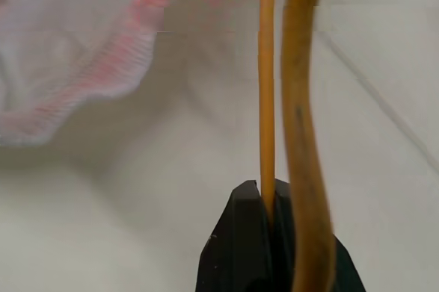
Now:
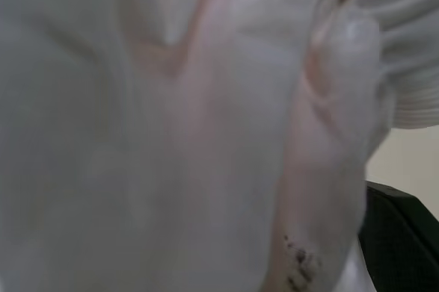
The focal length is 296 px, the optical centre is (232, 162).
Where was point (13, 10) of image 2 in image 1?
out of view
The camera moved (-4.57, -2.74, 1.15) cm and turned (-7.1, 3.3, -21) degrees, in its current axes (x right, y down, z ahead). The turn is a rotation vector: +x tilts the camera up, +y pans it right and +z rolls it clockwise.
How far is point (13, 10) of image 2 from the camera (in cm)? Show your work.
In image 1: out of view, so can't triangulate
Estimated depth ≈ 11.4 cm
